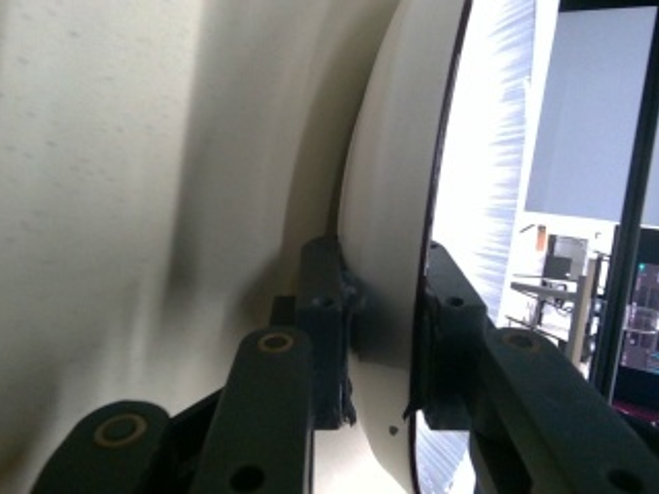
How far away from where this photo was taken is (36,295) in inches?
2.60

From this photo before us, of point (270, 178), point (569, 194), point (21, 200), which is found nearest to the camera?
point (21, 200)

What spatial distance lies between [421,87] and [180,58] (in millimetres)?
44

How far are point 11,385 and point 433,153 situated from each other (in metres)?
0.075

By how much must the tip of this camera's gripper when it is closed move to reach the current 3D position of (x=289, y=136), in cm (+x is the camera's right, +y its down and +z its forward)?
(-1.9, -3.4, 0.1)

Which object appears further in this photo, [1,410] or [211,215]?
[211,215]

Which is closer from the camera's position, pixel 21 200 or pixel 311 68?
pixel 21 200

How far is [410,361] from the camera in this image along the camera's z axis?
0.266 feet

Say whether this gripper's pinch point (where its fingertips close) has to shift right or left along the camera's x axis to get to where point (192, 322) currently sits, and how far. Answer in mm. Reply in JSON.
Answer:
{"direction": "left", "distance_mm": 38}

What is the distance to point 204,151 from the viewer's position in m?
0.090

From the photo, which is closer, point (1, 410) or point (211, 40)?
point (1, 410)

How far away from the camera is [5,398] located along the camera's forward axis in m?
0.065

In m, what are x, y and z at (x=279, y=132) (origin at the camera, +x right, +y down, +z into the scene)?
(-0.012, -0.028, 0.109)

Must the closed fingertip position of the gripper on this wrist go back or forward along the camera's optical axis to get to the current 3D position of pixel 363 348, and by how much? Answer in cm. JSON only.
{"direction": "back", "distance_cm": 2.5}

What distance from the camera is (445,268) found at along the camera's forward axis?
0.089m

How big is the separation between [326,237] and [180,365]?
0.150 ft

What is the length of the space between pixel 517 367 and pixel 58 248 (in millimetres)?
70

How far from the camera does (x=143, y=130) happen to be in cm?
7.7

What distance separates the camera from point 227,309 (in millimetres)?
102

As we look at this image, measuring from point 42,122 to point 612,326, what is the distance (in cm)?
127.9

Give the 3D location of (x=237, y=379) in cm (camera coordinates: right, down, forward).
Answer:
(-1.2, 1.8, 6.0)

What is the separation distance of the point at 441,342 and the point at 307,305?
0.023 metres

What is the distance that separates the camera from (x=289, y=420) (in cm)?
5.3

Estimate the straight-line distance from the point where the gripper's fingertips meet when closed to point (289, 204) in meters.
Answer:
0.026

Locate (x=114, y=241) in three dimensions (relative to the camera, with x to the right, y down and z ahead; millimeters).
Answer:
(-36, -1, 76)

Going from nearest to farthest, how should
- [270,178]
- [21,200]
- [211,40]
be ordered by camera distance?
[21,200], [211,40], [270,178]

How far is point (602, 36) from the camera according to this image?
3.504ft
